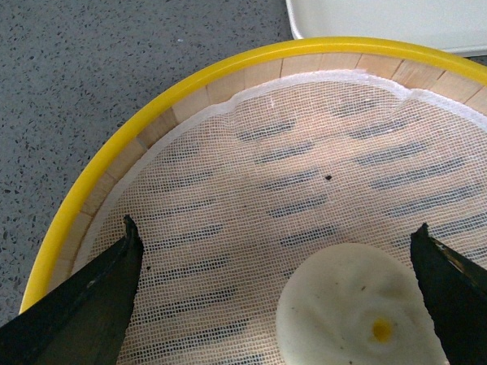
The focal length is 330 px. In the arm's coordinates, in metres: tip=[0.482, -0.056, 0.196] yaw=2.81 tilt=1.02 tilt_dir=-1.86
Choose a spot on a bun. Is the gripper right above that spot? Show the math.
Bun: pixel (354, 308)
Where the gripper would land: (268, 270)
Error right in the image ≈ 0.027 m
Error up in the image ≈ -0.017 m
Image right, in the arm's axes = (cos(yaw), sin(yaw)) = (cos(2.81), sin(2.81)) = (-0.946, 0.326)
Image up, in the arm's axes = (-sin(yaw), cos(yaw)) = (-0.326, -0.946)
Move = error right * image right + error up * image up = 0.027 * (-0.946, 0.326) + (-0.017) * (-0.326, -0.946) = (-0.020, 0.025) m
Goal = tip + move = (0.482, -0.056) + (-0.020, 0.025) = (0.462, -0.031) m
Distance to move = sqrt((-0.020)^2 + 0.025^2) = 0.032 m
Lined up (within 0.02 m)? 0.032 >= 0.02, so no
